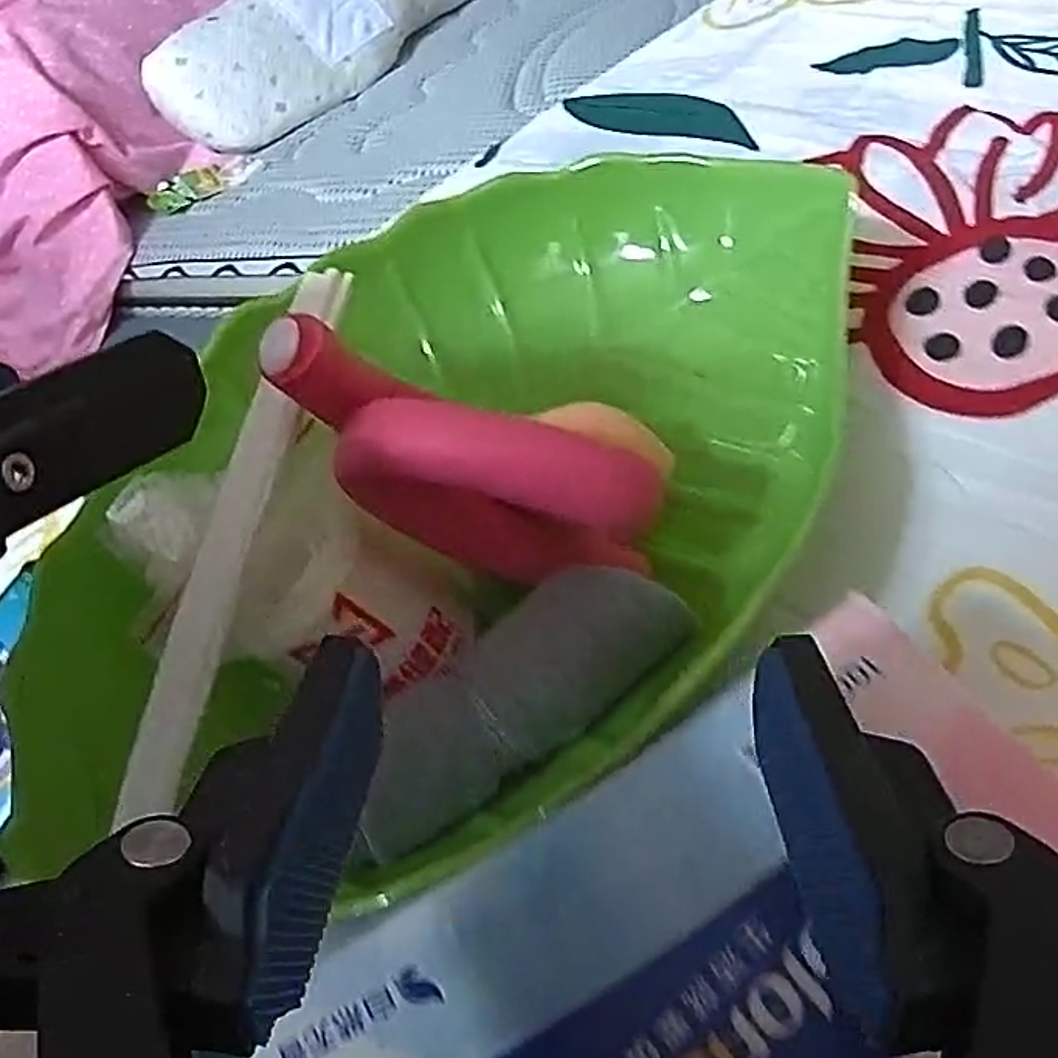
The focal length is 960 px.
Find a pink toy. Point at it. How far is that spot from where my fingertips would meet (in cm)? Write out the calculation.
Where the fingertips would meet: pixel (582, 671), depth ≈ 12.9 cm
Pink toy: pixel (511, 495), depth ≈ 17.4 cm
Forward = object depth - fingertip depth = 17.4 - 12.9 = 4.5 cm
Right of the fingertips ≈ -1.3 cm
Down from the fingertips ≈ -2.0 cm
Distance = √(forward² + right² + down²) = √(4.5² + (-1.3)² + (-2.0)²) = 5.1 cm
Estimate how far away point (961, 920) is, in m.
0.069
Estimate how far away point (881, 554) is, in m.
0.205
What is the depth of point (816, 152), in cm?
32.5
